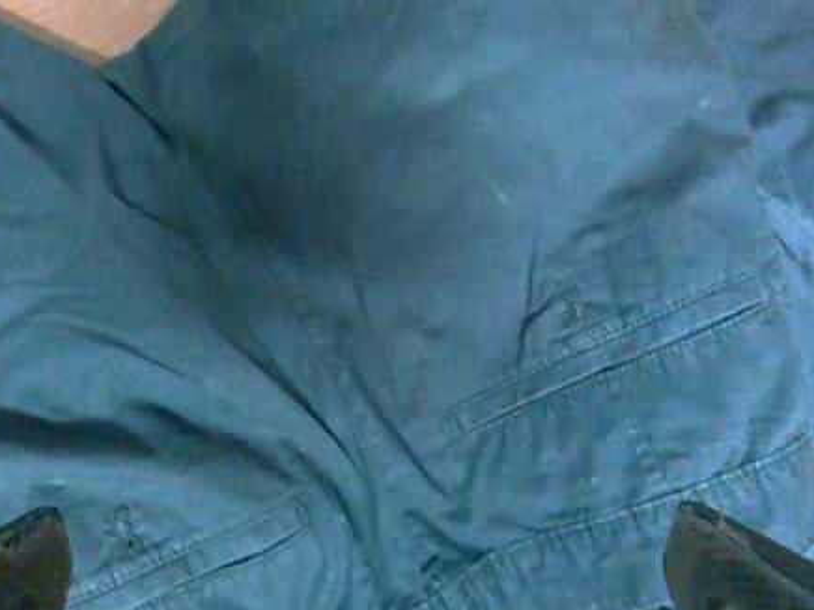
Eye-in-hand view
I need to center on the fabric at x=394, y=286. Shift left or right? Right
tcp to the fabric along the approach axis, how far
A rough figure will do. 8 inches
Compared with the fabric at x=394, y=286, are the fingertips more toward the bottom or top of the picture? Bottom
